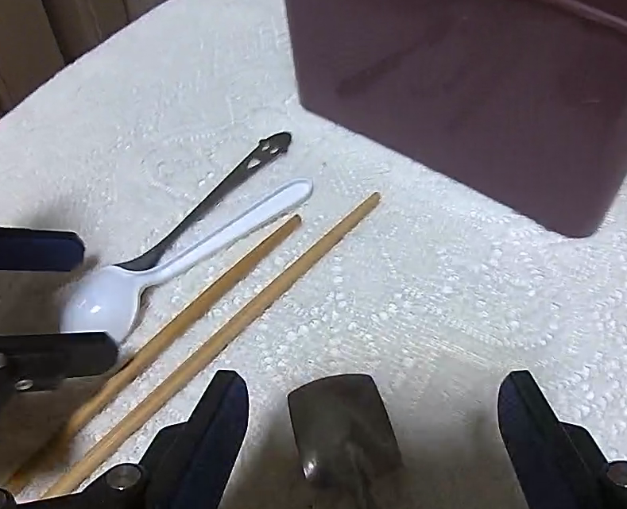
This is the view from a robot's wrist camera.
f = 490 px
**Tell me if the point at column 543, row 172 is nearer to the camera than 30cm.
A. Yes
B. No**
A.

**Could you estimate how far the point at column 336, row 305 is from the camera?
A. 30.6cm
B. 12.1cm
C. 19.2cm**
C.

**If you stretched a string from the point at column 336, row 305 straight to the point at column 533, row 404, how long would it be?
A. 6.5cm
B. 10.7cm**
B.

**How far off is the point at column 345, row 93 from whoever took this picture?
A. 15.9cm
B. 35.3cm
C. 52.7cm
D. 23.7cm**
D.

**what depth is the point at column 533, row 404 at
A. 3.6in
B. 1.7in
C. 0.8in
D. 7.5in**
A.

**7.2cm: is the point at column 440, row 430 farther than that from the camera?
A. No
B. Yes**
B.

